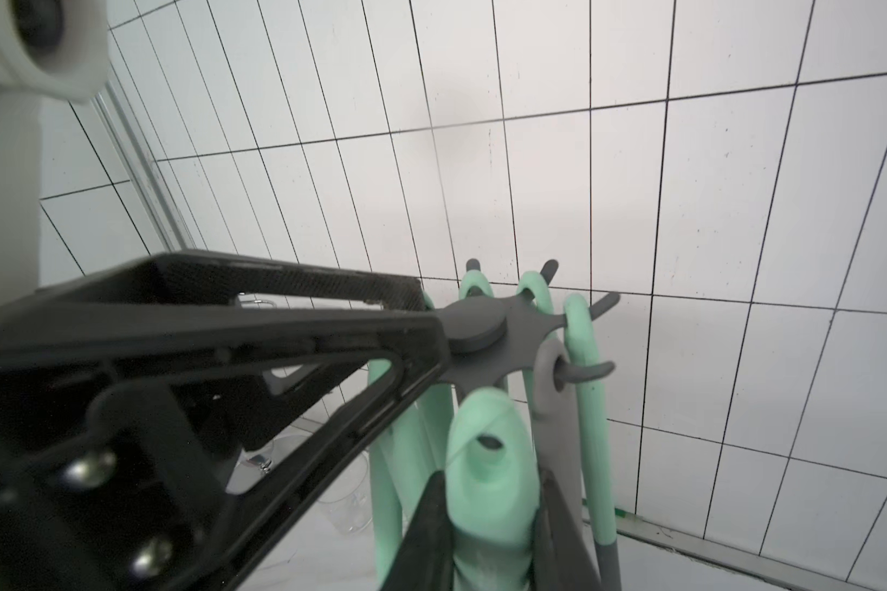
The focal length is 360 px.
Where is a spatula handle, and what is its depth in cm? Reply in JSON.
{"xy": [487, 499], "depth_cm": 7.4}
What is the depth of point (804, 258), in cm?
28.8
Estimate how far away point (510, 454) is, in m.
0.08
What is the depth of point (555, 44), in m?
0.29
